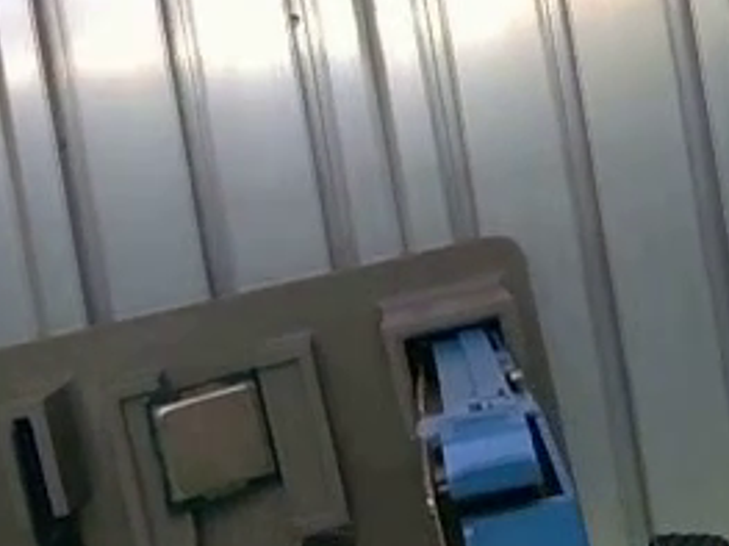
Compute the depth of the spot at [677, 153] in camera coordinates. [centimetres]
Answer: 35.0 cm
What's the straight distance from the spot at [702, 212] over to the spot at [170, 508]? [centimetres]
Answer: 19.2 cm
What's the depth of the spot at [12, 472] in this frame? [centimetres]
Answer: 33.2 cm
